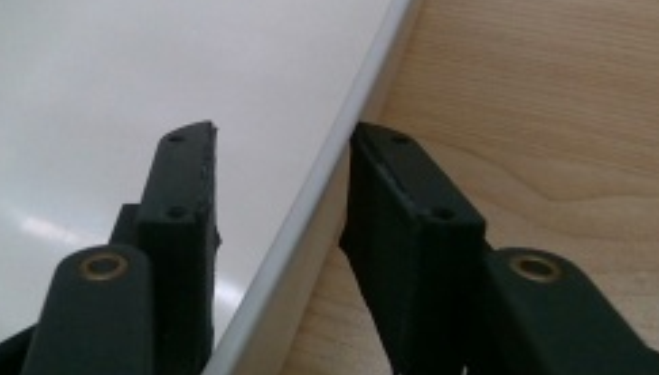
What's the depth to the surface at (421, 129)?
About 0.200m from the camera.

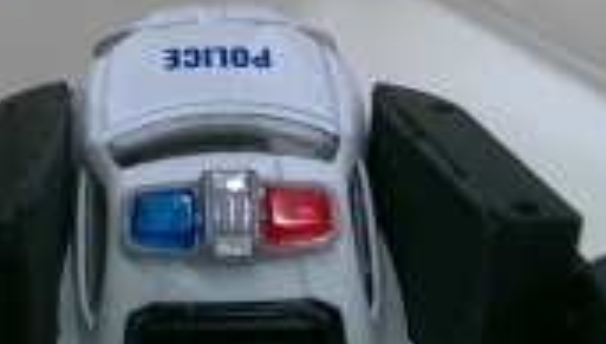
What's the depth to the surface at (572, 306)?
About 0.079m from the camera.

